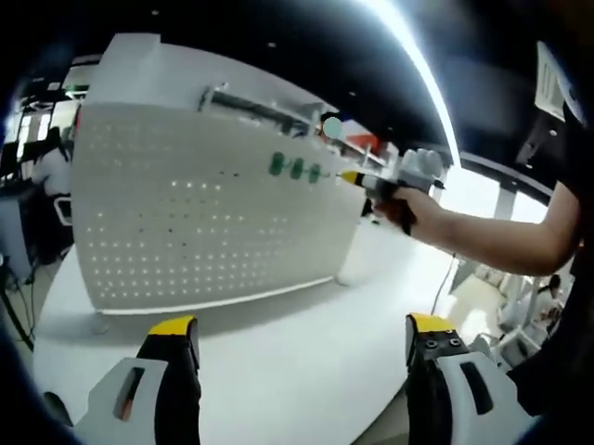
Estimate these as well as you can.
### What's the camera depth reading for point x=272, y=98?
Approximately 103.7 inches.

### How far from the camera would you say point x=177, y=184 is?
About 10.2 inches.

### Are the camera and point x=135, y=246 separated by more than 6 inches? (yes/no)
Yes

### How far is it from point x=210, y=108 over to point x=177, y=184?
Approximately 101.9 inches.

### Tell me the distance between the camera and point x=420, y=197.
11.0 inches, roughly.

### depth from camera for point x=271, y=89
Looks like 100.3 inches.

### Point x=218, y=156 is how far from the camera?
It's about 11.2 inches away.

